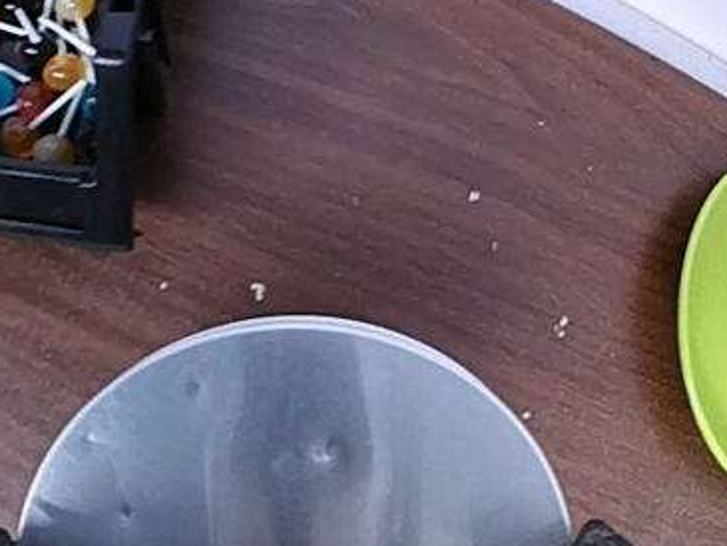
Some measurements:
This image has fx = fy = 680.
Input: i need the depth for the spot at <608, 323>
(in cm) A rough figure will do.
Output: It's about 25 centimetres away.
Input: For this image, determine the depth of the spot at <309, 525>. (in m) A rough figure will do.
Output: Approximately 0.09 metres.
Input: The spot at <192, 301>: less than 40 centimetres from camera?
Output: yes
